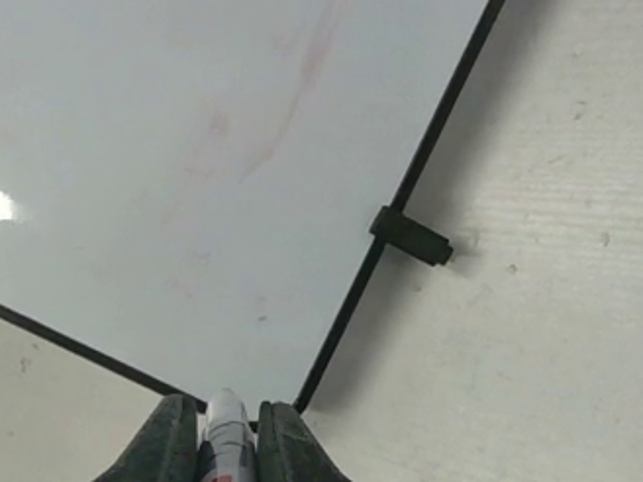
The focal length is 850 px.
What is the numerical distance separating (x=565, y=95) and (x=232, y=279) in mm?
156

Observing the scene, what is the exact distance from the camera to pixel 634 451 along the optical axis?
327 mm

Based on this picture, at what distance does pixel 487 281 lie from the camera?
367 mm

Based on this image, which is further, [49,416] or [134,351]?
[49,416]

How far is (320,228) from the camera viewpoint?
365 mm

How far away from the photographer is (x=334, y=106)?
1.174 ft

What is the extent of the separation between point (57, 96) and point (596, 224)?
22.8 centimetres

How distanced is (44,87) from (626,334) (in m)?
0.257

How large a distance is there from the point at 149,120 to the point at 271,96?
0.053 metres

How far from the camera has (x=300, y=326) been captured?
0.371m

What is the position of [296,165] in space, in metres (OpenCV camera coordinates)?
(-0.011, -0.031, 0.361)

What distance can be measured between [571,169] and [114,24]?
19.6 centimetres

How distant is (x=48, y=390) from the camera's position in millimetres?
503

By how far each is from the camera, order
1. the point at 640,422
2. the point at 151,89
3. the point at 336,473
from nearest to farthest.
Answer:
the point at 336,473 → the point at 640,422 → the point at 151,89

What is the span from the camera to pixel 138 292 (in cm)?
37.2

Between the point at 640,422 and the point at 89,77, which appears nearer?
the point at 640,422

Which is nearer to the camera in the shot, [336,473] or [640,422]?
[336,473]

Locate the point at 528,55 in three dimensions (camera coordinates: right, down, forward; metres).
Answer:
(0.085, -0.076, 0.369)

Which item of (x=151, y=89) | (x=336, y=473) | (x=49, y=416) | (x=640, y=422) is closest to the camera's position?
(x=336, y=473)

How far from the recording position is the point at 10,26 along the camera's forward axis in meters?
0.358

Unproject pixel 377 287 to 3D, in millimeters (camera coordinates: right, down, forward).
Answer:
(25, 22, 393)

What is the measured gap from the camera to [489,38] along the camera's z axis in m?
0.378

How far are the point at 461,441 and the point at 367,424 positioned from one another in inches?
1.79
